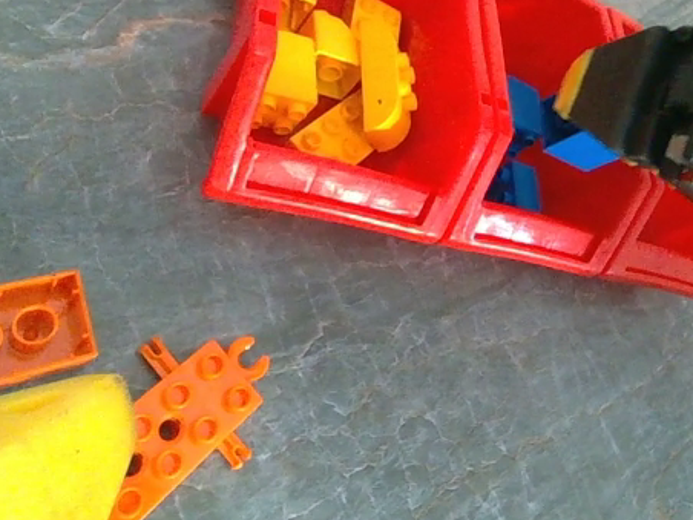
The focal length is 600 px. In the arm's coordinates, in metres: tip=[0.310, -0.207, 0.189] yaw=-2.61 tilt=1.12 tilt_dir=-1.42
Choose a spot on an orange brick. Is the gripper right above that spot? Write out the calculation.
Orange brick: at (9, 335)
Where the gripper would land: (149, 473)
Gap right in the image: about -0.052 m
Gap up in the image: about 0.039 m
Image right, in the arm's axes = (cos(yaw), sin(yaw)) = (cos(-2.61), sin(-2.61)) = (-0.862, -0.507)
Image up, in the arm's axes = (-sin(yaw), cos(yaw)) = (0.507, -0.862)
Move = gap right * image right + gap up * image up = -0.052 * (-0.862, -0.507) + 0.039 * (0.507, -0.862) = (0.065, -0.007) m
Goal = tip + move = (0.310, -0.207) + (0.065, -0.007) = (0.375, -0.214) m
Length of the move = sqrt(0.065^2 + (-0.007)^2) = 0.065 m
Lined up (within 0.02 m)? 0.065 >= 0.02, so no
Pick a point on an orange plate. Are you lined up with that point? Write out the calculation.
Orange plate: at (187, 410)
Where the gripper would land: (149, 473)
Gap right in the image: about 0.009 m
Gap up in the image: about 0.021 m
Image right, in the arm's axes = (cos(yaw), sin(yaw)) = (cos(-2.61), sin(-2.61)) = (-0.862, -0.507)
Image up, in the arm's axes = (-sin(yaw), cos(yaw)) = (0.507, -0.862)
Move = gap right * image right + gap up * image up = 0.009 * (-0.862, -0.507) + 0.021 * (0.507, -0.862) = (0.003, -0.023) m
Goal = tip + move = (0.310, -0.207) + (0.003, -0.023) = (0.313, -0.230) m
Length of the move = sqrt(0.003^2 + (-0.023)^2) = 0.023 m
Lined up (within 0.02 m)? 0.023 >= 0.02, so no
